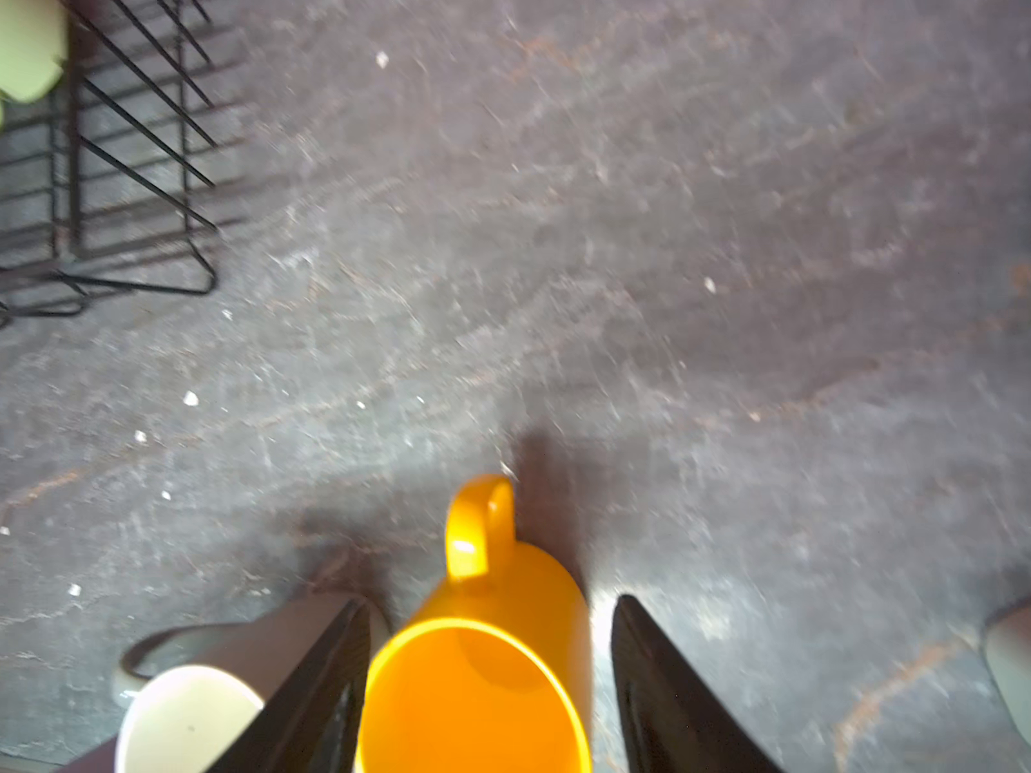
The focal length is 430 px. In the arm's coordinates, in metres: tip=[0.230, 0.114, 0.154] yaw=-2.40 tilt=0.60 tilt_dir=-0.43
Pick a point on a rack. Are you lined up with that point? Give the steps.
Rack: at (90, 183)
Going straight down, the gripper lands at: (555, 502)
Error right in the image ≈ -0.343 m
Error up in the image ≈ 0.202 m
Image right, in the arm's axes = (cos(yaw), sin(yaw)) = (cos(-2.40), sin(-2.40)) = (-0.737, -0.675)
Image up, in the arm's axes = (-sin(yaw), cos(yaw)) = (0.675, -0.737)
Move = error right × image right + error up × image up = -0.343 × (-0.737, -0.675) + 0.202 × (0.675, -0.737) = (0.389, 0.083) m
Target = tip + move = (0.230, 0.114) + (0.389, 0.083) = (0.619, 0.197) m
Length of the move = √(0.389² + 0.083²) = 0.398 m
Lined up (within 0.02 m)? 0.398 ≥ 0.02, so no
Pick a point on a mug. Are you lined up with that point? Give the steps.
Mug: at (0, 41)
Going straight down, the gripper lands at: (555, 502)
Error right in the image ≈ -0.339 m
Error up in the image ≈ 0.259 m
Image right, in the arm's axes = (cos(yaw), sin(yaw)) = (cos(-2.40), sin(-2.40)) = (-0.737, -0.675)
Image up, in the arm's axes = (-sin(yaw), cos(yaw)) = (0.675, -0.737)
Move = error right × image right + error up × image up = -0.339 × (-0.737, -0.675) + 0.259 × (0.675, -0.737) = (0.425, 0.038) m
Target = tip + move = (0.230, 0.114) + (0.425, 0.038) = (0.655, 0.152) m
Length of the move = √(0.425² + 0.038²) = 0.427 m
Lined up (within 0.02 m)? 0.427 ≥ 0.02, so no
